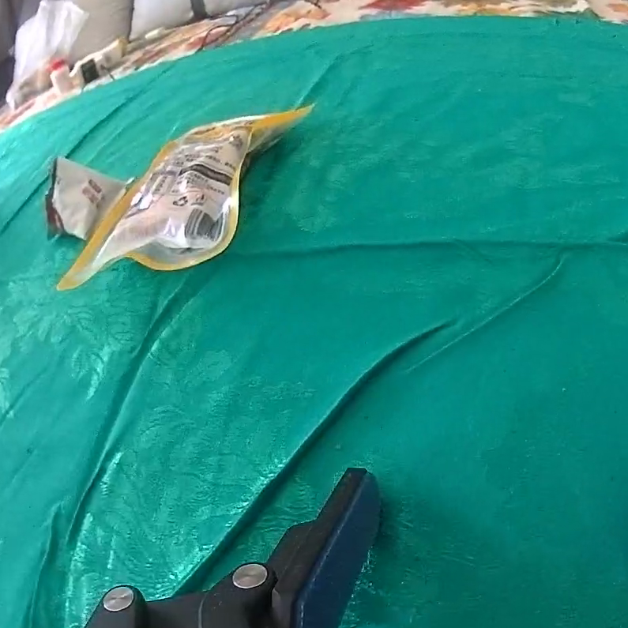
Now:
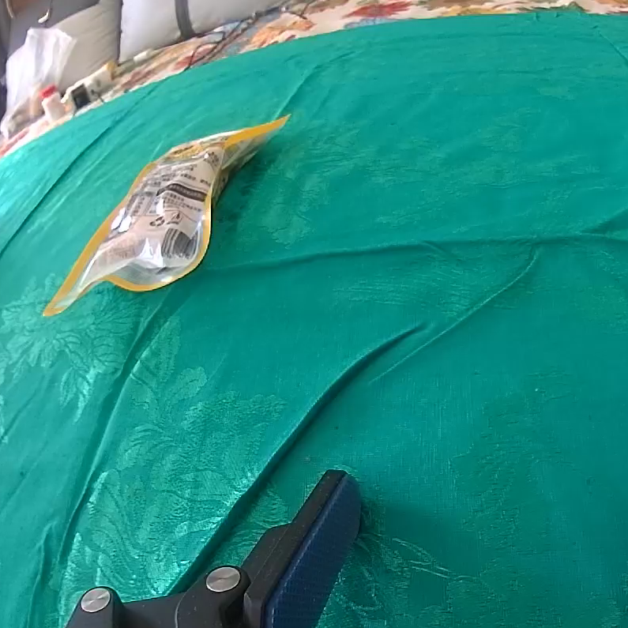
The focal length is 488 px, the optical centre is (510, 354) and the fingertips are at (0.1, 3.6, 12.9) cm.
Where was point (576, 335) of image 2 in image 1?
[601, 339]
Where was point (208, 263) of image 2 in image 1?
[233, 246]
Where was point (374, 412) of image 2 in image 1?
[405, 403]
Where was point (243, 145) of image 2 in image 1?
[268, 131]
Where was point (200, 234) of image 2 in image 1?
[225, 217]
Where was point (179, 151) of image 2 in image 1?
[201, 132]
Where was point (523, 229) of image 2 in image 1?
[550, 233]
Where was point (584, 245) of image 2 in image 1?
[608, 252]
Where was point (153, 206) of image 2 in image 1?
[176, 185]
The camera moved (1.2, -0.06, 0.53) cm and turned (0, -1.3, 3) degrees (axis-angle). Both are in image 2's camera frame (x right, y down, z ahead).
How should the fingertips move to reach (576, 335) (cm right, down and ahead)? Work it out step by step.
In image 1: (601, 339)
Lens distortion: small
With the camera's turn undone = (601, 339) rotated by (0, 1.3, -3) degrees = (612, 334)
Parallax in x = 612 - 576 = 36 px
Pixels from centre = 612 - 510 = 102 px
Depth = (focal length * move right - pixels from centre * move ahead) / parallax = (488 * 1.2 - 102 * 0.53) / 36 = (585.6 - 54.06) / 36 = 531.54 / 36 = 14.8 cm
Right of the camera = (x - centre x) * depth / focal length = (576 - 510) * 14.8 / 488 = 2.0 cm
Down from the camera = (y - centre y) * depth / focal length = (335 - 354) * 14.8 / 488 = -0.6 cm
From the fingertips = (right, down, depth) - fingertips = (2.0, -0.6, 14.8) - (0.1, 3.6, 12.9) = (1.9, -4.2, 1.9) cm
Between the fingers? no
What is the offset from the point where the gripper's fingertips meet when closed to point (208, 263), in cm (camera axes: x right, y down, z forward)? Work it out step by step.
In image 1: (233, 246)
Lens distortion: too large to triangulate
Estimated depth ~ 17.7 cm
Right of the camera ~ -12.9 cm
Down from the camera ~ -3.9 cm
From the fingertips = (right, down, depth) - fingertips = (-12.9, -3.9, 17.7) - (0.1, 3.6, 12.9) = (-13.0, -7.5, 4.8) cm
Between the fingers? no
